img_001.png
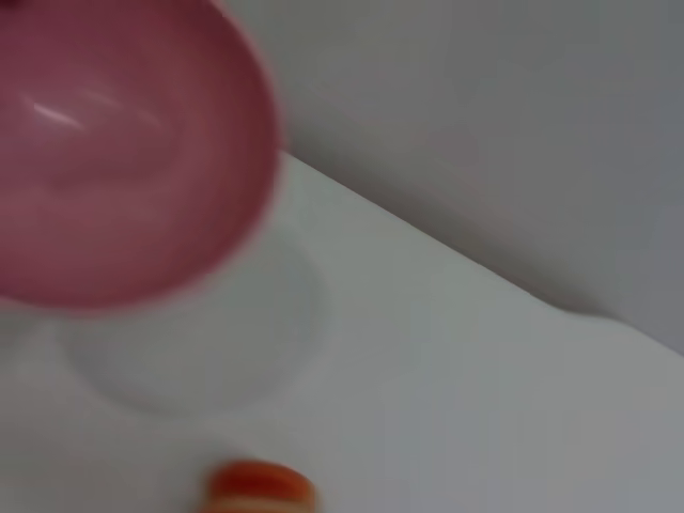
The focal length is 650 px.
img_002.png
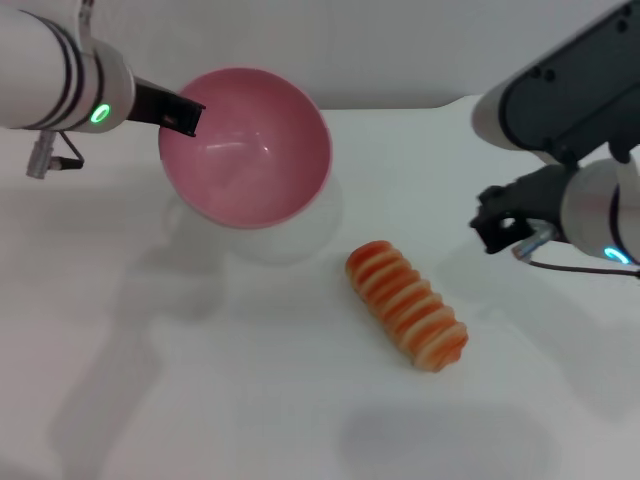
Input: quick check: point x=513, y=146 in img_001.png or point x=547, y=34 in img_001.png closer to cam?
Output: point x=547, y=34 in img_001.png
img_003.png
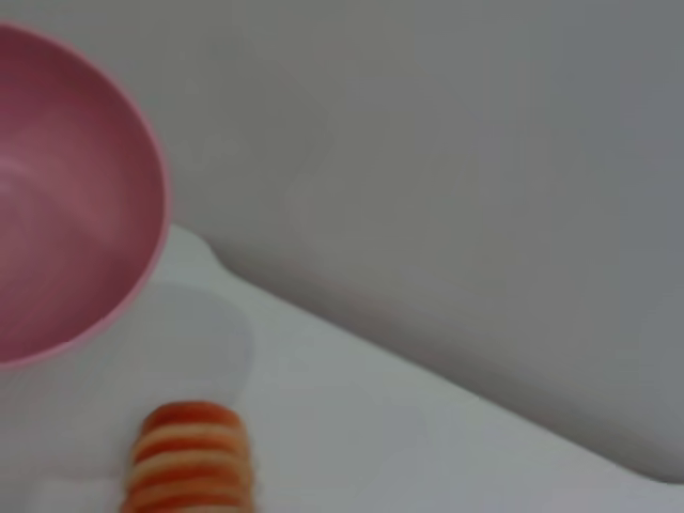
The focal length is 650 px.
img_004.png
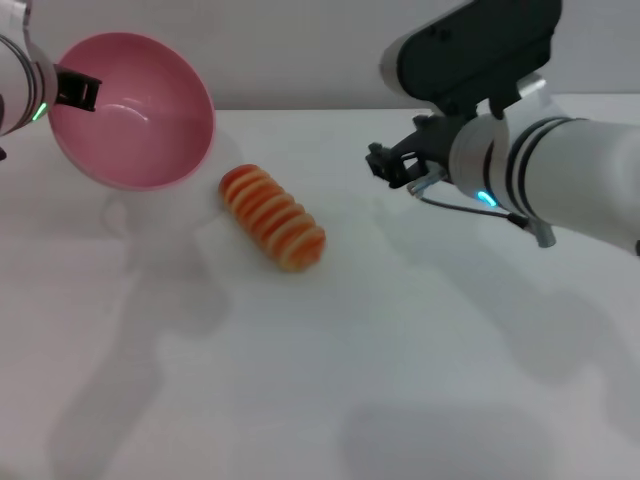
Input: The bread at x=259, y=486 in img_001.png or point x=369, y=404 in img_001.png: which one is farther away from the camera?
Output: point x=369, y=404 in img_001.png
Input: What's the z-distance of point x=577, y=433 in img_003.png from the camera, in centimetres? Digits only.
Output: 45.0
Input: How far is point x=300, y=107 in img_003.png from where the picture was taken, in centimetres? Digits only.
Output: 39.9
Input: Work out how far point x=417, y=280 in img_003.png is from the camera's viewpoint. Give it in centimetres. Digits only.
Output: 44.1
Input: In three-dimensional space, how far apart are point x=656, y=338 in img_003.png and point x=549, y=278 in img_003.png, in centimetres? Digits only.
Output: 6.7
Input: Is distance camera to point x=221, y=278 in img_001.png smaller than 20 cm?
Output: no
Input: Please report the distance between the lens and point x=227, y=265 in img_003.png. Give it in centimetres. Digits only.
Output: 52.0
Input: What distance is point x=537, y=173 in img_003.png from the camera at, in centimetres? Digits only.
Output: 35.3
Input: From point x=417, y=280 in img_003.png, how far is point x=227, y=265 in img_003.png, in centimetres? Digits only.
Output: 16.5
